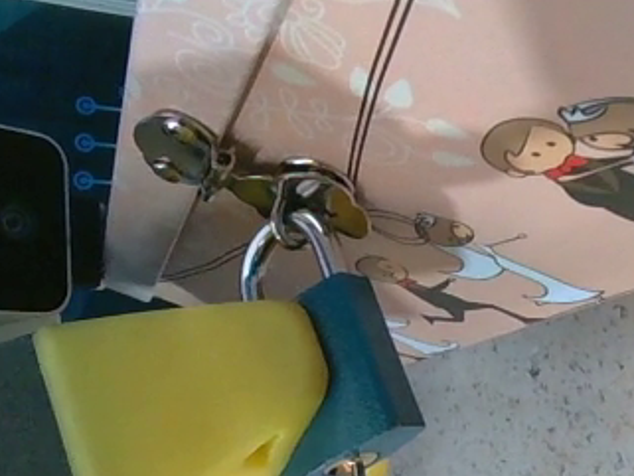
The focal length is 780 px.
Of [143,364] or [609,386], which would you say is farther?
[609,386]

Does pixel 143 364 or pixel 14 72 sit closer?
pixel 143 364

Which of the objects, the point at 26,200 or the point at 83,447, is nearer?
the point at 83,447

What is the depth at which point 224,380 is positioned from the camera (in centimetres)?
10.3

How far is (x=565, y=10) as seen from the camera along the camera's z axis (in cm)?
7.4

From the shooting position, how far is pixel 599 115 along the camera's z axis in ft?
0.277

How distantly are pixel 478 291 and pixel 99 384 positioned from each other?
7.1cm

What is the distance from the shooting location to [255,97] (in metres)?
0.104

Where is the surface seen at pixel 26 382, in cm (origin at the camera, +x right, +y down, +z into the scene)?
(-4.1, 2.1, 11.2)

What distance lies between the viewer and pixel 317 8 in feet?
0.282

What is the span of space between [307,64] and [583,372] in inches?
6.53

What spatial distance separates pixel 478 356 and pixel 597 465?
0.076 metres

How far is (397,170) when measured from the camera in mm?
111

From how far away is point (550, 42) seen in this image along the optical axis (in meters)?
0.078

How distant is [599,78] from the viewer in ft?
0.262

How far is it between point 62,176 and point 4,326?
38 mm

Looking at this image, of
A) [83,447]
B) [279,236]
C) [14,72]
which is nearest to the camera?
[83,447]

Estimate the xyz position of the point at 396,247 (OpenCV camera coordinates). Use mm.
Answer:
(14, 2, 135)

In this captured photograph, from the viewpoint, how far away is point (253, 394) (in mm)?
102

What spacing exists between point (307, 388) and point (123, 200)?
63 mm

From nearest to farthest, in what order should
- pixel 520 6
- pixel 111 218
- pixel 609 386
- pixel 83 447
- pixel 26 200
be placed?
pixel 520 6, pixel 83 447, pixel 111 218, pixel 26 200, pixel 609 386

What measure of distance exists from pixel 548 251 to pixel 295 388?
4.6cm

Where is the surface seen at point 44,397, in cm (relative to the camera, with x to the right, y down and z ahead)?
(-3.7, 2.2, 10.8)
